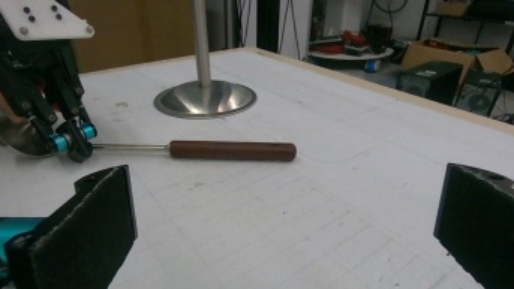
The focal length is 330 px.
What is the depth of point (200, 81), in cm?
46.2
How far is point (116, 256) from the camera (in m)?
0.08
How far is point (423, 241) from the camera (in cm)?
23.0
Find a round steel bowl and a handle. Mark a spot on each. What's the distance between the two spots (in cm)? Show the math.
Round steel bowl: pixel (11, 132), depth ≈ 31.9 cm
Handle: pixel (233, 150), depth ≈ 32.2 cm
Difference across the image ≈ 22.0 cm
Depth difference = 32.2 - 31.9 = 0.3 cm
Straight-line distance = √(difference across the image² + depth difference²) = √(22.0² + 0.3²) = 22.0 cm
